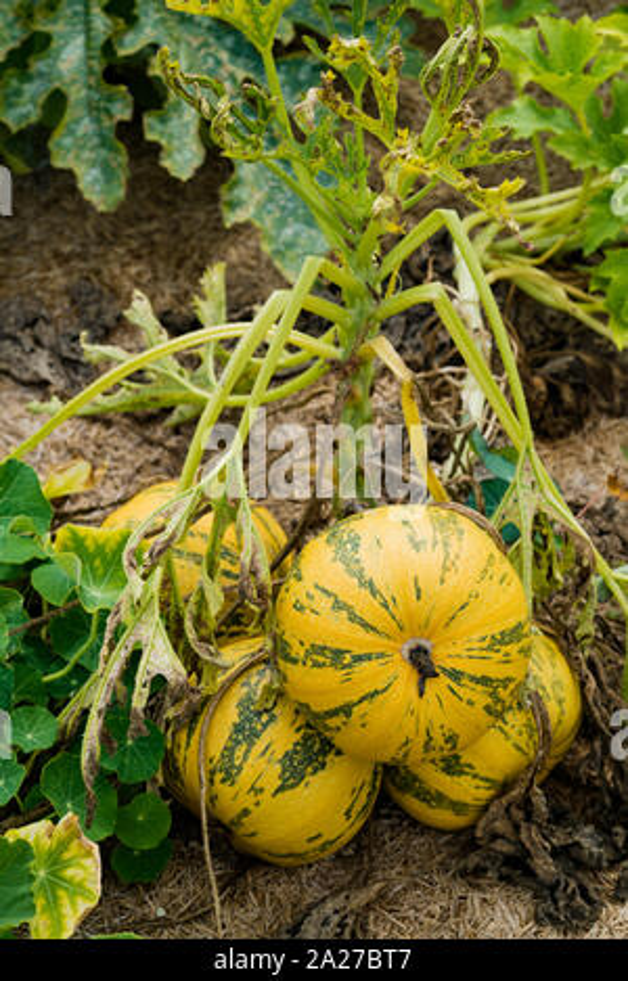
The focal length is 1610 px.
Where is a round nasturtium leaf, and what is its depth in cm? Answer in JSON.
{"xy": [143, 823], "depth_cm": 127.9}
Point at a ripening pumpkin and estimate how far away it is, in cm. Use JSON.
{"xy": [402, 632], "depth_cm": 120.7}
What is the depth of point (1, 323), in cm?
176.3
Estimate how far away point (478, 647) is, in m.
1.215
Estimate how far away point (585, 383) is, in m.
1.791
